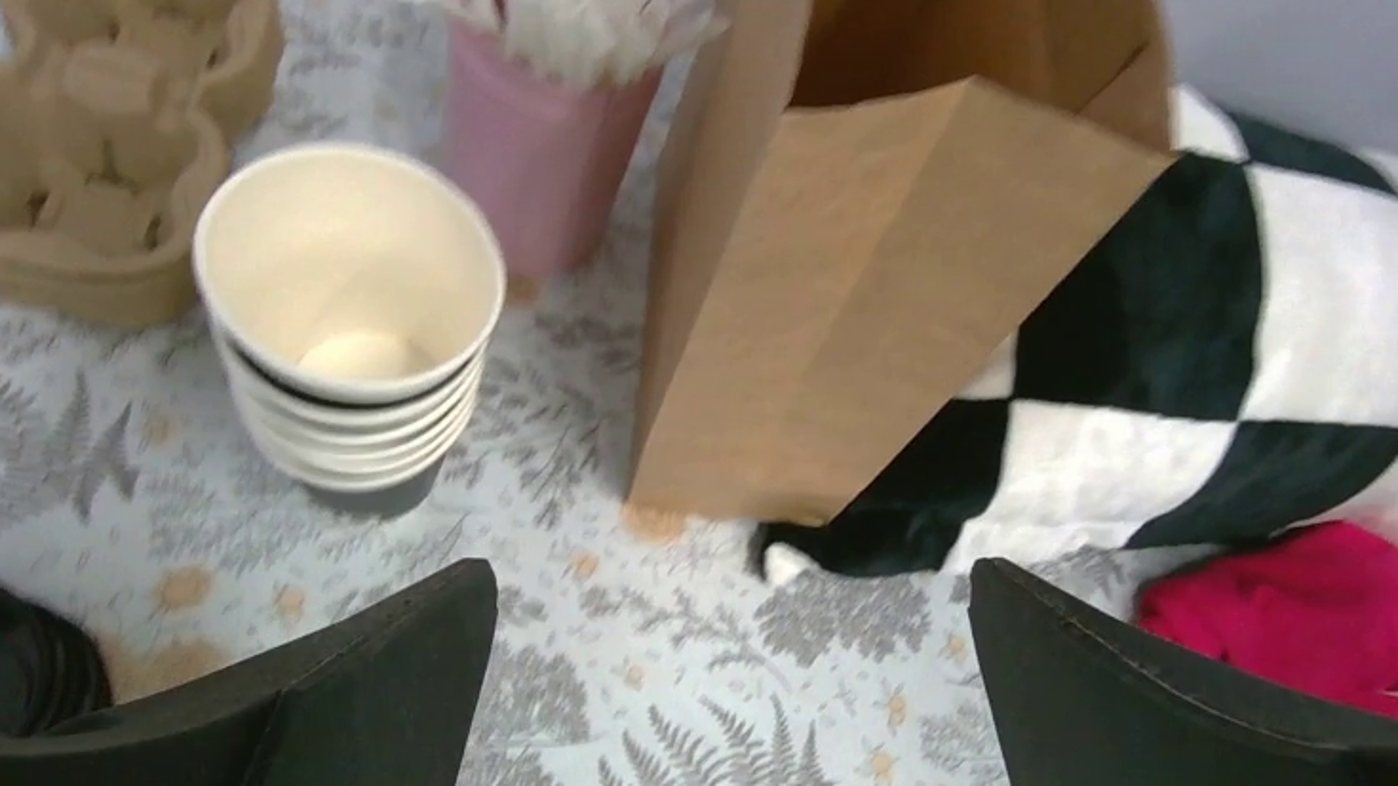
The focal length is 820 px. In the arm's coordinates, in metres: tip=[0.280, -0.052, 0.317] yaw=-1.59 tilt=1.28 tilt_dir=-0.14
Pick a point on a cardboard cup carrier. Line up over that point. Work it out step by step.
Cardboard cup carrier: at (90, 168)
Where the gripper would land: (516, 707)
Error right in the image: about -0.228 m
Error up in the image: about 0.232 m
Image right, in the arm's axes = (cos(yaw), sin(yaw)) = (cos(-1.59), sin(-1.59)) = (-0.019, -1.000)
Image up, in the arm's axes = (-sin(yaw), cos(yaw)) = (1.000, -0.019)
Move = error right * image right + error up * image up = -0.228 * (-0.019, -1.000) + 0.232 * (1.000, -0.019) = (0.236, 0.224) m
Target = tip + move = (0.280, -0.052) + (0.236, 0.224) = (0.516, 0.172) m
Distance to move = sqrt(0.236^2 + 0.224^2) = 0.325 m
Lined up before moving (within 0.02 m)? 0.325 >= 0.02, so no
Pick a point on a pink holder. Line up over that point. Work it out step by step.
Pink holder: at (537, 168)
Where the gripper would land: (516, 707)
Error right in the image: about -0.030 m (measured in the arm's xy plane; from this camera angle, the point appears right of the landing spot)
Error up in the image: about 0.252 m
Image right, in the arm's axes = (cos(yaw), sin(yaw)) = (cos(-1.59), sin(-1.59)) = (-0.019, -1.000)
Image up, in the arm's axes = (-sin(yaw), cos(yaw)) = (1.000, -0.019)
Move = error right * image right + error up * image up = -0.030 * (-0.019, -1.000) + 0.252 * (1.000, -0.019) = (0.253, 0.025) m
Target = tip + move = (0.280, -0.052) + (0.253, 0.025) = (0.533, -0.027) m
Distance to move = sqrt(0.253^2 + 0.025^2) = 0.254 m
Lined up before moving (within 0.02 m)? 0.254 >= 0.02, so no
